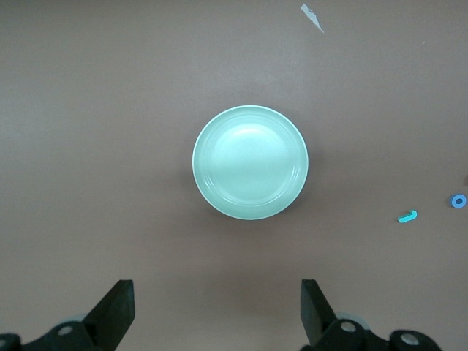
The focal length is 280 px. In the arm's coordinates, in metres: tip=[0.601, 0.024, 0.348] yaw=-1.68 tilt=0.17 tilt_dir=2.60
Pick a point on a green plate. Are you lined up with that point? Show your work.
Green plate: at (251, 163)
Going straight down, the gripper lands at: (243, 166)
Error right in the image ≈ 0.013 m
Error up in the image ≈ 0.006 m
Image right, in the arm's axes = (cos(yaw), sin(yaw)) = (cos(-1.68), sin(-1.68)) = (-0.109, -0.994)
Image up, in the arm's axes = (-sin(yaw), cos(yaw)) = (0.994, -0.109)
Move = error right × image right + error up × image up = 0.013 × (-0.109, -0.994) + 0.006 × (0.994, -0.109) = (0.005, -0.014) m
Goal = tip + move = (0.601, 0.024) + (0.005, -0.014) = (0.606, 0.010) m
Length of the move = √(0.005² + (-0.014)²) = 0.015 m
Lined up (within 0.02 m)? 0.015 < 0.02, so yes
